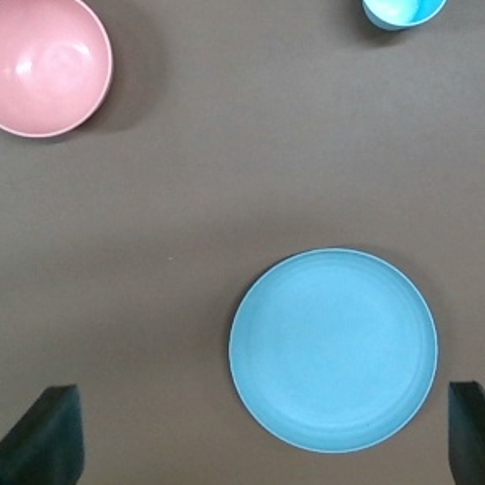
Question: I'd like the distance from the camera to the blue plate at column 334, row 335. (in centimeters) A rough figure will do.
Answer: 61

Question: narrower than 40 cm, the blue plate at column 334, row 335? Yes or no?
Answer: Yes.

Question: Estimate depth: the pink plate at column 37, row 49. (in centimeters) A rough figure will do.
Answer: 60

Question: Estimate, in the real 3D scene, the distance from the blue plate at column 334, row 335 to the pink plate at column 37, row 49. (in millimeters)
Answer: 399

